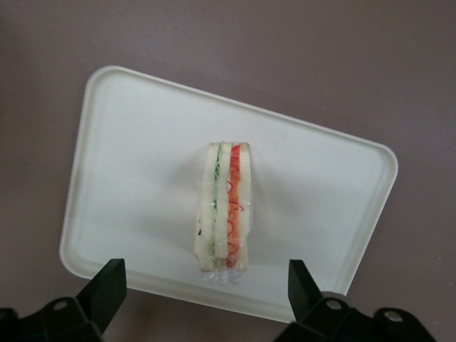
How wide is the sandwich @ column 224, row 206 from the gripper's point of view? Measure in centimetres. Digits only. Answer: 5.6
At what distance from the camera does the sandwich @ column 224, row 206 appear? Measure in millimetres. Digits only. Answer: 281
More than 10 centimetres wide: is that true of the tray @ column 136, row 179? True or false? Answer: true
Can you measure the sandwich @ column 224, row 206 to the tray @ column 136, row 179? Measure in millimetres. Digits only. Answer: 126
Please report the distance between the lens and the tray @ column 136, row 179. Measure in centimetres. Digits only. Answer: 33.7
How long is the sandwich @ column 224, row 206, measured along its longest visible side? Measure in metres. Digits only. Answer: 0.150
